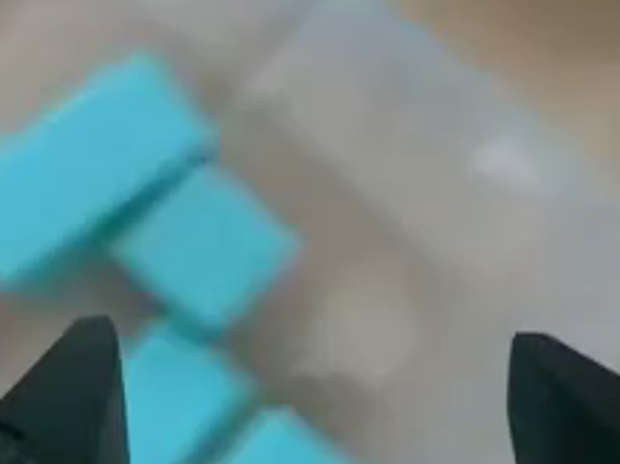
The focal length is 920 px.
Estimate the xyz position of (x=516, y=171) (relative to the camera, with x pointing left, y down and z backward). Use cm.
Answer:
(-5.8, -1.7, -25.6)

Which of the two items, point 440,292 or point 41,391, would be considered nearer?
point 41,391

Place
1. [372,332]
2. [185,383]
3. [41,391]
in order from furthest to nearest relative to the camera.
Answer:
[372,332], [185,383], [41,391]

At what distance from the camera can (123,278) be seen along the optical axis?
0.24m

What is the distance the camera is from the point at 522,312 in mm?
250

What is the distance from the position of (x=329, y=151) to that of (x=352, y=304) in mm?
42

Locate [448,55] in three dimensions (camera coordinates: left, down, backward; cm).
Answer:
(-3.9, -5.0, -26.0)

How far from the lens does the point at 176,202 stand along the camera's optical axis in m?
0.21

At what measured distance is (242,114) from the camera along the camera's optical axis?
252 millimetres

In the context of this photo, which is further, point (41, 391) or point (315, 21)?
point (315, 21)

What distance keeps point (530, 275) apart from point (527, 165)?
0.03m

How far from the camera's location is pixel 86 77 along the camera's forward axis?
0.25m

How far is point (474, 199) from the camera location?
0.833 feet

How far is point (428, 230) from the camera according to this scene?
0.825 ft

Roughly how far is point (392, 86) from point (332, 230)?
0.04 metres

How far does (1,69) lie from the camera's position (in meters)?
0.25

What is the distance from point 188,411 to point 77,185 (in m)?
0.06

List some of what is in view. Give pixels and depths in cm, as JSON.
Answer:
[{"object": "teal blocks", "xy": [157, 340], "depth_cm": 20.6}]
